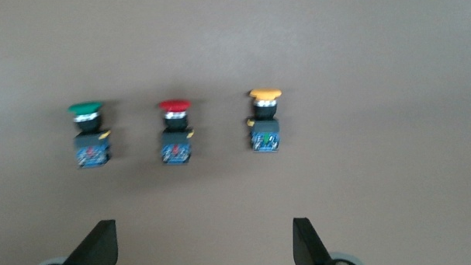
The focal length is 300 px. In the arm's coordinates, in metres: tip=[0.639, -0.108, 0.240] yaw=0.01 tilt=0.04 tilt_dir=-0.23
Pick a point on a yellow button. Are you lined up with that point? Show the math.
Yellow button: at (265, 120)
Going straight down, the gripper lands at: (207, 136)
Offset right in the image ≈ 0.076 m
Offset up in the image ≈ 0.023 m
Image right, in the arm's axes = (cos(yaw), sin(yaw)) = (cos(0.01), sin(0.01)) = (1.000, 0.010)
Image up, in the arm's axes = (-sin(yaw), cos(yaw)) = (-0.010, 1.000)
Move = offset right * image right + offset up * image up = 0.076 * (1.000, 0.010) + 0.023 * (-0.010, 1.000) = (0.076, 0.024) m
Goal = tip + move = (0.639, -0.108) + (0.076, 0.024) = (0.715, -0.084) m
Length of the move = sqrt(0.076^2 + 0.024^2) = 0.080 m
Lined up (within 0.02 m)? 0.080 >= 0.02, so no
